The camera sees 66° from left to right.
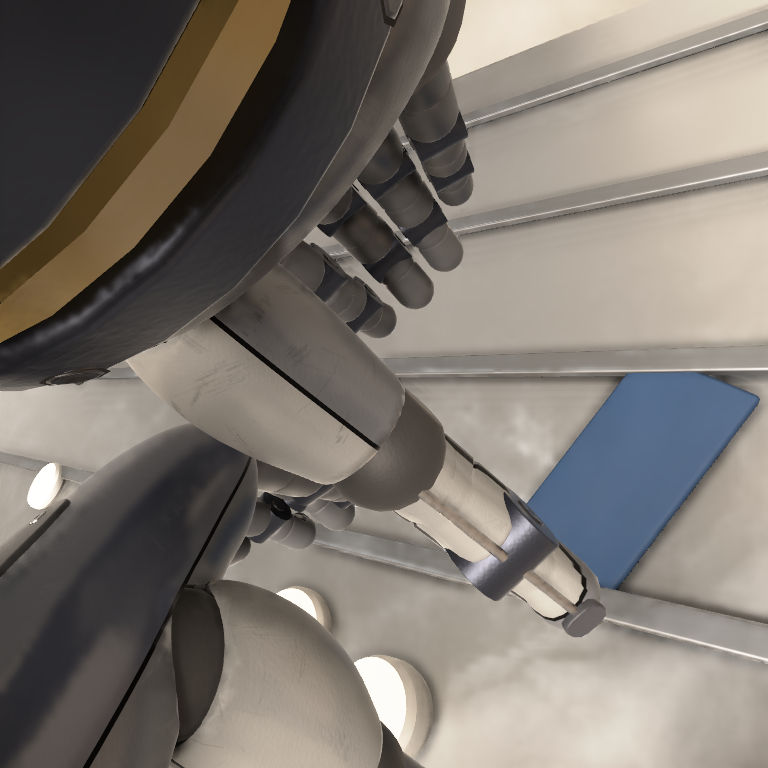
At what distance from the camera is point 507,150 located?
1.770ft

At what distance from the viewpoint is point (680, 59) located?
18.34 inches

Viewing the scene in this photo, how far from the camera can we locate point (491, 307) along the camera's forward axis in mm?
456

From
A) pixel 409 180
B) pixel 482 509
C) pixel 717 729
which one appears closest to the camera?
pixel 482 509

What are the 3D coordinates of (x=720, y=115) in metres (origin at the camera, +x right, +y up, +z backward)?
(0.237, 0.189, -0.416)

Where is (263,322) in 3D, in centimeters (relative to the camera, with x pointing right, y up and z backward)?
(-1.7, 0.9, -8.4)

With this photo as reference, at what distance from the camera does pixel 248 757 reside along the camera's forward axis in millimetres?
88

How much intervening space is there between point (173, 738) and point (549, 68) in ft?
2.049

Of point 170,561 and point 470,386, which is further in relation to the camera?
point 470,386

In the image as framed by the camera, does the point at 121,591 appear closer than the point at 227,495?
Yes

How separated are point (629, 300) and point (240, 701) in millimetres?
365

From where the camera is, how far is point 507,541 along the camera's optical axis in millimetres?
113

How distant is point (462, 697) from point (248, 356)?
0.307m

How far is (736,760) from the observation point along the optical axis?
0.247 m

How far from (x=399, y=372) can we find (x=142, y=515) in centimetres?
37.8

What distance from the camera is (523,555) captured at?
0.113m

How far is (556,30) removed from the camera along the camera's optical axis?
1.456 meters

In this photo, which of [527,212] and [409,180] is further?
[527,212]

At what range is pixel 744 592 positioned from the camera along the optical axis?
27.4cm

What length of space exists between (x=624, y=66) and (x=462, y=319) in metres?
0.253

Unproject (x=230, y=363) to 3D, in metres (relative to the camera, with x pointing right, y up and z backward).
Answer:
(-0.022, 0.003, -0.083)

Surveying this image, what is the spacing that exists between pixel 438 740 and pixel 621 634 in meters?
0.116

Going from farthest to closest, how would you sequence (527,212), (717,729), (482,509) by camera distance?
(527,212), (717,729), (482,509)
